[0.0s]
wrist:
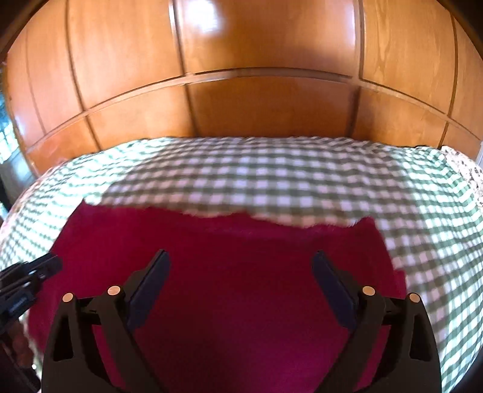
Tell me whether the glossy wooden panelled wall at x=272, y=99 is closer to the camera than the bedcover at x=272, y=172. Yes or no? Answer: No.
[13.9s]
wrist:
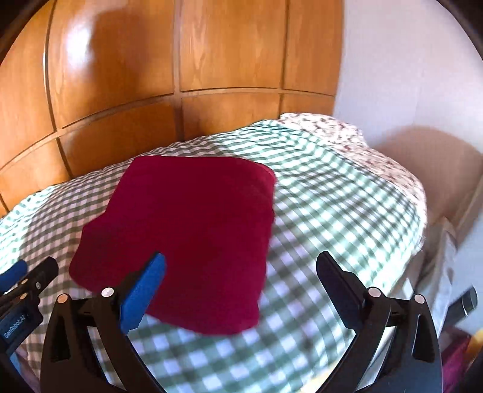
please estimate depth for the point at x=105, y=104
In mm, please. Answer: ~347 mm.
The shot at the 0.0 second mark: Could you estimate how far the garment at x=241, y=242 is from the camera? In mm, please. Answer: ~180 mm.
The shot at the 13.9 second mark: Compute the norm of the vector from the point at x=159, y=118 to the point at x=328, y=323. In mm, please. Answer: ~575 mm.
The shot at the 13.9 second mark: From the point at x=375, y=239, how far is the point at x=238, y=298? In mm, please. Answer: ~241 mm.
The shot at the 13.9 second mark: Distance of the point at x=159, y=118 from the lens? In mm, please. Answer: ~459 mm.
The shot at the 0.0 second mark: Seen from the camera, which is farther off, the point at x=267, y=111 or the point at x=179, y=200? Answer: The point at x=267, y=111.
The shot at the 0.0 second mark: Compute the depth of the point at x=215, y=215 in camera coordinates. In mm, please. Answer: ~226 mm.
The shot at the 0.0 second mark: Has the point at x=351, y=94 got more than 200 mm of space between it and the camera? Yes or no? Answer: Yes.
